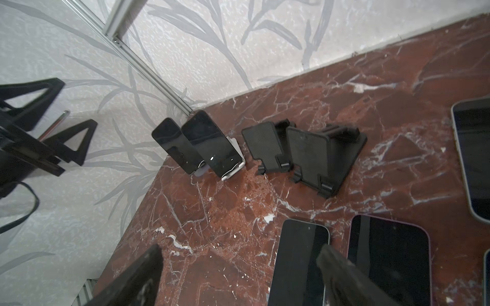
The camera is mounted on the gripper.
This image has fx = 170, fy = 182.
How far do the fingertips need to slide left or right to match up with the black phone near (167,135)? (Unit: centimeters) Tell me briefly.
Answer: From here, 18.1 centimeters to the left.
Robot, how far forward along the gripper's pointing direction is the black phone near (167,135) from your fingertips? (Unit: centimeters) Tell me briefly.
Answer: Something like 36.4 centimeters.
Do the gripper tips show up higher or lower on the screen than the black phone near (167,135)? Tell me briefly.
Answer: The gripper tips are lower in the image.
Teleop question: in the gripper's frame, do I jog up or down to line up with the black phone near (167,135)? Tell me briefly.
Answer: Move the gripper down.
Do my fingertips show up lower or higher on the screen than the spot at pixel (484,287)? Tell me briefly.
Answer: In the frame, the fingertips appear higher than the spot at pixel (484,287).
